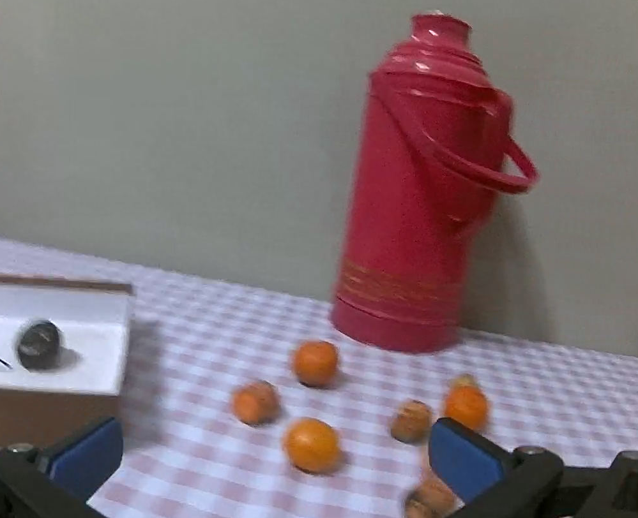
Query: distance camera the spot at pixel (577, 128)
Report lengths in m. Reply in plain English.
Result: In camera coordinates, the spot at pixel (577, 128) has a depth of 0.562 meters.
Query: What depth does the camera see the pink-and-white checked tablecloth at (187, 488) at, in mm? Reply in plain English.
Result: The pink-and-white checked tablecloth at (187, 488) is at a depth of 240 millimeters.
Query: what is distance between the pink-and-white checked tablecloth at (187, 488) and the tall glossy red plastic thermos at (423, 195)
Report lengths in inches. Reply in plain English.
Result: Between the pink-and-white checked tablecloth at (187, 488) and the tall glossy red plastic thermos at (423, 195), the distance is 13.4 inches.
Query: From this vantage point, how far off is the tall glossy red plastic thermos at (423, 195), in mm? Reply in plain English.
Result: Seen from the camera, the tall glossy red plastic thermos at (423, 195) lies at a depth of 458 millimeters.
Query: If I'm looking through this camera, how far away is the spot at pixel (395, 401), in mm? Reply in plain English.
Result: The depth of the spot at pixel (395, 401) is 388 millimeters.
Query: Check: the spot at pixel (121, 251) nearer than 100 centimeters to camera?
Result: yes
